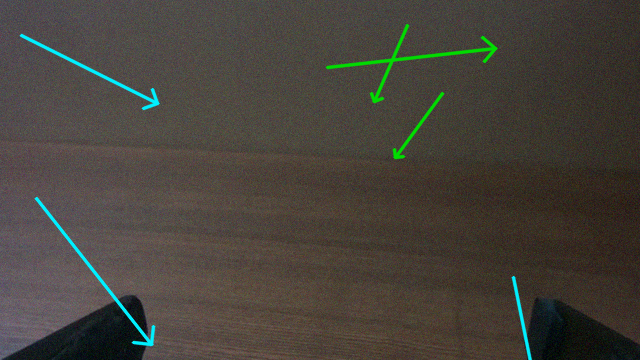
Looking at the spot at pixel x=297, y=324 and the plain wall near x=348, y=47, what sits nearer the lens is the spot at pixel x=297, y=324.
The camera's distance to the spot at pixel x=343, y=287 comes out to 370 mm.
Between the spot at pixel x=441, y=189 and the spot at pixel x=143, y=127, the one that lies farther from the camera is the spot at pixel x=143, y=127.
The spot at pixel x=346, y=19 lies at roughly 539 mm from the camera.
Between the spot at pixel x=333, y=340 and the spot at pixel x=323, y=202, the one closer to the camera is the spot at pixel x=333, y=340.
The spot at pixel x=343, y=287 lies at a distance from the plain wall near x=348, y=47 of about 340 mm.
